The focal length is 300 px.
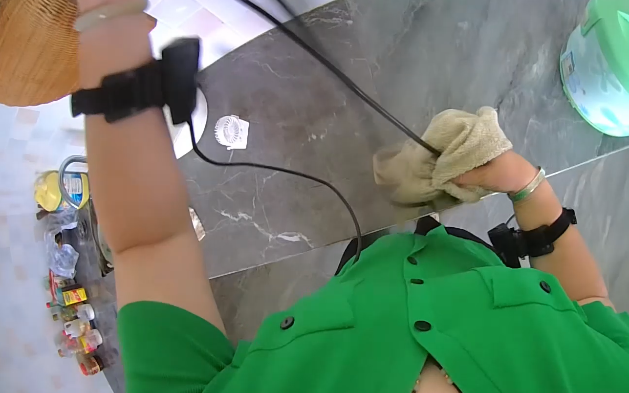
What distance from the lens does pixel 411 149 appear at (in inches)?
13.41

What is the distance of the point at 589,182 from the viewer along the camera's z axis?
1.11m

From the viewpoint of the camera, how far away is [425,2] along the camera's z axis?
1.975ft

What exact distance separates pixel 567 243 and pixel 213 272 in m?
0.84

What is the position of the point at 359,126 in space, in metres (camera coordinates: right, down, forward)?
(0.098, -0.157, 0.657)

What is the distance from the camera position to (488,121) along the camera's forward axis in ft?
0.93

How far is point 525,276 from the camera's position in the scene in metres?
0.19

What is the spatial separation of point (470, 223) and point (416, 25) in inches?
37.83

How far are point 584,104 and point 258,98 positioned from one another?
2.563 ft

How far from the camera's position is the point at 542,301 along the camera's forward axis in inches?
6.54

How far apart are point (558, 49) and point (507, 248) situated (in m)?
0.56

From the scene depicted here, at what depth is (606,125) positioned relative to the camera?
393 mm

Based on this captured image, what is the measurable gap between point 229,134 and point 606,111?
2.751 ft

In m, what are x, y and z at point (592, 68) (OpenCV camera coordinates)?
(0.471, -0.242, 0.324)

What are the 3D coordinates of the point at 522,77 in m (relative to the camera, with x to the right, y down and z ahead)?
(0.451, -0.278, 0.519)

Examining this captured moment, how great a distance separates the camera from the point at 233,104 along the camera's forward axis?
0.79 metres

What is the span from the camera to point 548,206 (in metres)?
0.28

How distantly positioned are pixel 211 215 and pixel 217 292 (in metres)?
1.21

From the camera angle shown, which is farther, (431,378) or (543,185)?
(543,185)
